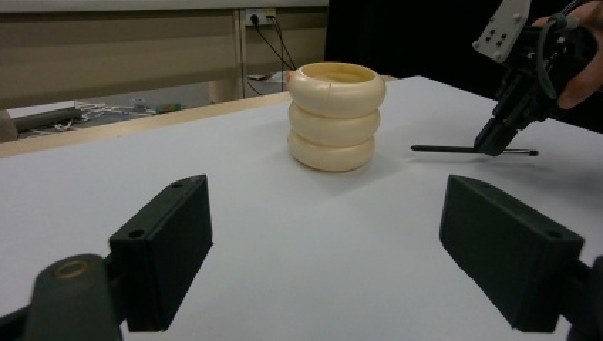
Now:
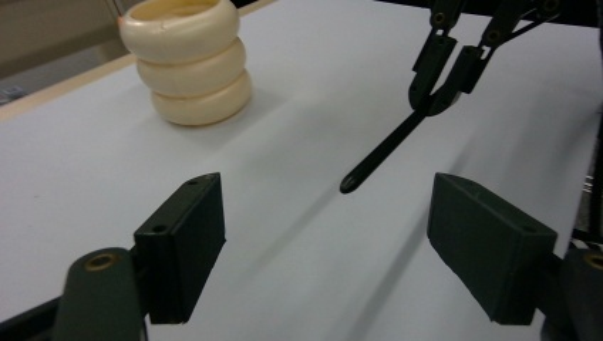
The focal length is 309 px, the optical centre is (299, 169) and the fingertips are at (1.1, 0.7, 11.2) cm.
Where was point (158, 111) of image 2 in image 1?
[290, 149]
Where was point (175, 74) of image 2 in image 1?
[320, 124]
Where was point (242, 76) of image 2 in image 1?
[369, 140]
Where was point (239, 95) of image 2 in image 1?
[362, 155]
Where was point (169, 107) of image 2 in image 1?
[302, 148]
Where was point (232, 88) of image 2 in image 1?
[358, 147]
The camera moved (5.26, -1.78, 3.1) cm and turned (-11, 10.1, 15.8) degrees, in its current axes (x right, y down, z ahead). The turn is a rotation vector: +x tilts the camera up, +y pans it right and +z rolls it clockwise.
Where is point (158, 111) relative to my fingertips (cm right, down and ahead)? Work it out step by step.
Same point in image 1: (290, 149)
Lens distortion: small
Without the rotation = (290, 149) rotated by (11, -10.1, -15.8) degrees = (220, 99)
Disparity in x = 220 − 158 = 62 px
Pixels from centre = 220 − 299 = -79 px
Depth = (focal length × move right − pixels from centre × move ahead) ÷ disparity = (309 × 5.26 − (-79) × 3.1) ÷ 62 = (1625.34 − (-244.9)) ÷ 62 = 1870.24 ÷ 62 = 30.2 cm
Right of the camera = (x − centre x) × depth ÷ focal length = (158 − 299) × 30.2 ÷ 309 = -13.8 cm
Down from the camera = (y − centre y) × depth ÷ focal length = (111 − 169) × 30.2 ÷ 309 = -5.7 cm
From the fingertips = (right, down, depth) − fingertips = (-13.8, -5.7, 30.2) − (1.1, 0.7, 11.2) = (-14.9, -6.4, 19.0) cm
Between the fingers? no
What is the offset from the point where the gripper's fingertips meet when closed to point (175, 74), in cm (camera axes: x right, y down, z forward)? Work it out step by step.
Same point in image 1: (320, 124)
Lens distortion: small
Without the rotation = (320, 124) rotated by (11, -10.1, -15.8) degrees = (243, 64)
Disparity in x = 243 − 175 = 68 px
Pixels from centre = 243 − 299 = -56 px
Depth = (focal length × move right − pixels from centre × move ahead) ÷ disparity = (309 × 5.26 − (-56) × 3.1) ÷ 68 = (1625.34 − (-173.6)) ÷ 68 = 1798.94 ÷ 68 = 26.5 cm
Right of the camera = (x − centre x) × depth ÷ focal length = (175 − 299) × 26.5 ÷ 309 = -10.6 cm
Down from the camera = (y − centre y) × depth ÷ focal length = (74 − 169) × 26.5 ÷ 309 = -8.1 cm
From the fingertips = (right, down, depth) − fingertips = (-10.6, -8.1, 26.5) − (1.1, 0.7, 11.2) = (-11.7, -8.8, 15.3) cm
Between the fingers? no
